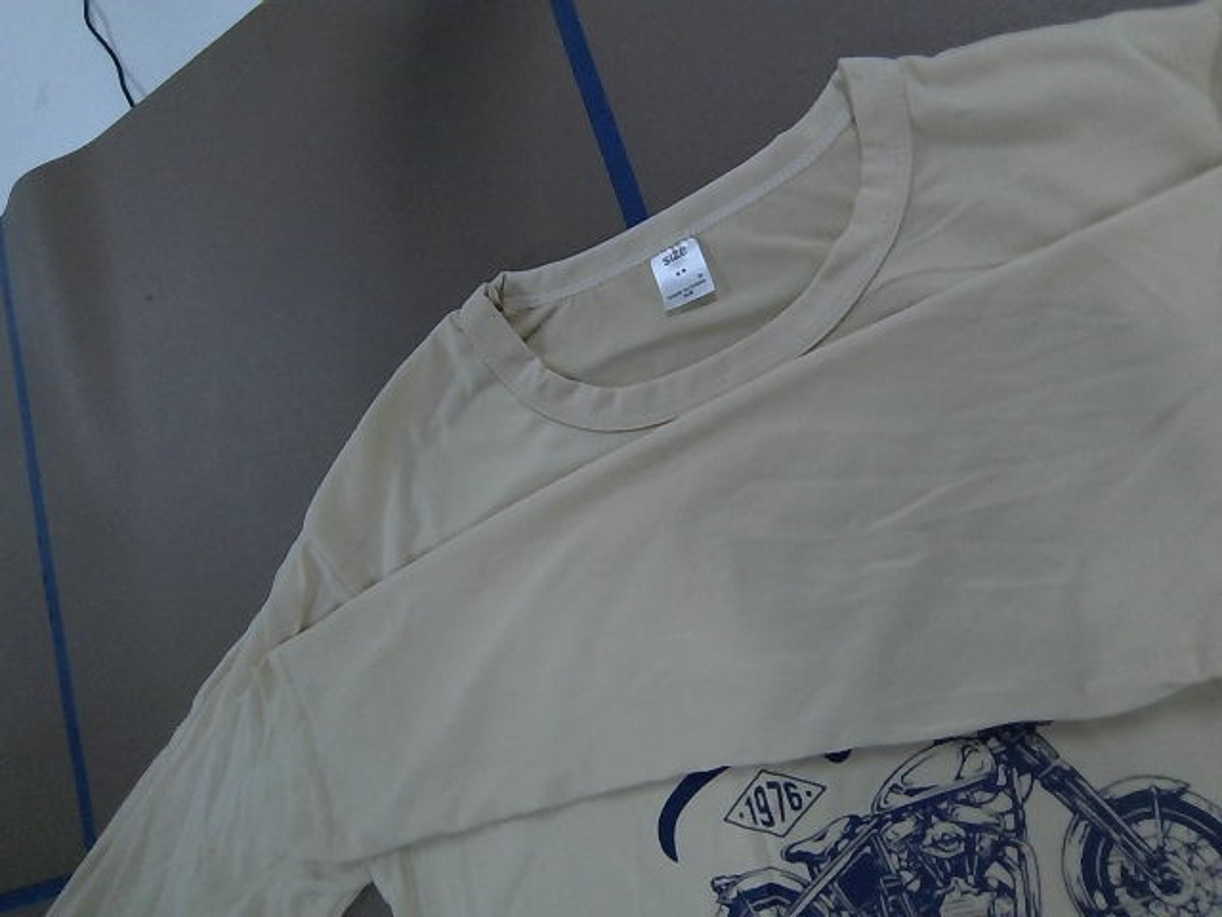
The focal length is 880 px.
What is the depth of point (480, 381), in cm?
38.1
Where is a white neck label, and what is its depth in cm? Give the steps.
Pixel: (686, 274)
Opposite edges: (666, 248), (693, 301)
Size in pixels = √((693 - 666)² + (301 - 248)²) = 59 px
Actual size ≈ 2.4 cm
Distance = focal length · actual size / size in pixels = 880 · 2.4 / 59 = 35.8 cm
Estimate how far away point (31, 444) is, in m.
0.520
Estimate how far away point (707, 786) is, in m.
0.321
